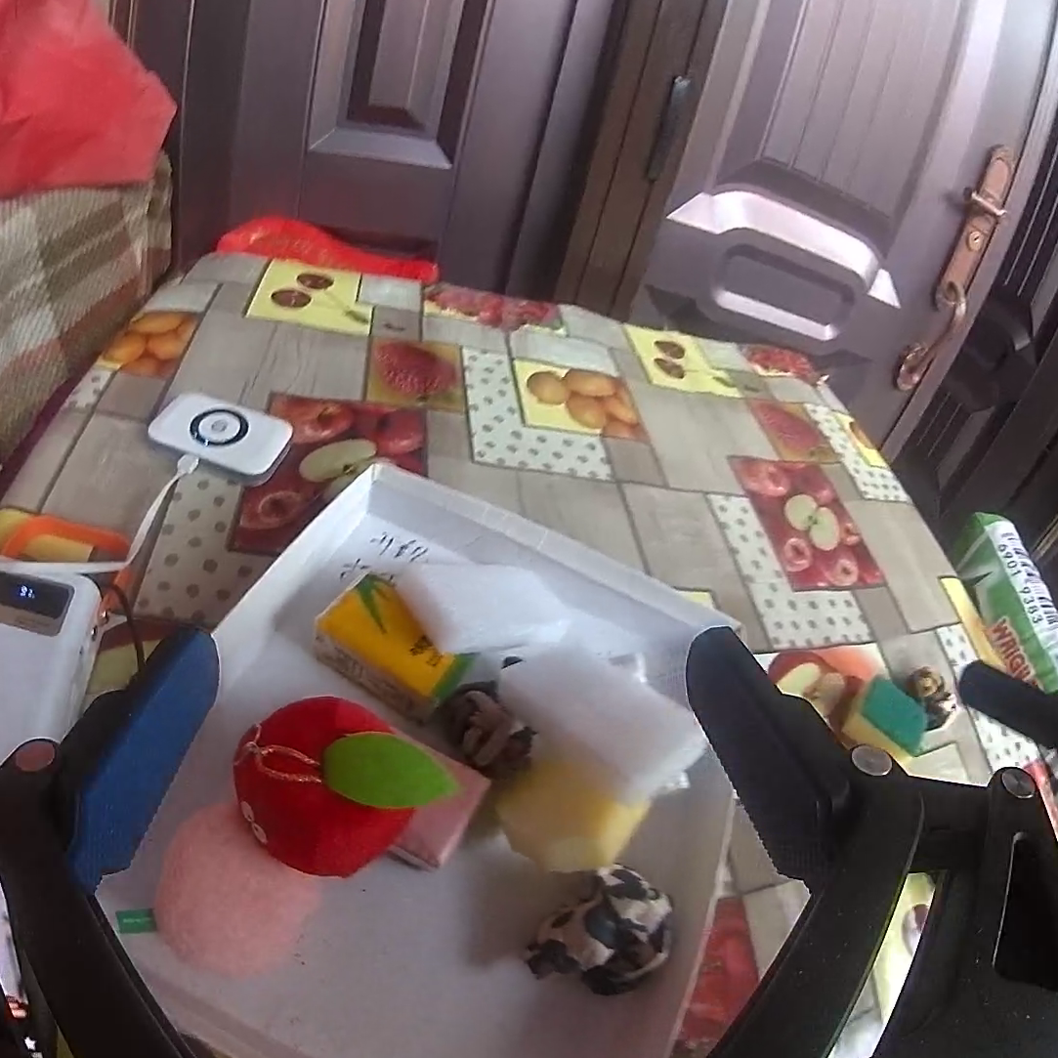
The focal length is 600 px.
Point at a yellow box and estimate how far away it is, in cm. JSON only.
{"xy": [369, 636], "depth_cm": 28.5}
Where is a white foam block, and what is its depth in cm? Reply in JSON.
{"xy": [467, 605], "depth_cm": 29.0}
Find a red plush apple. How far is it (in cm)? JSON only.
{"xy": [325, 782], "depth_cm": 18.3}
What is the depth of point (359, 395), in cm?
48.1
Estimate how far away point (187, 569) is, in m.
0.328
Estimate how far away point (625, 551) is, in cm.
41.7
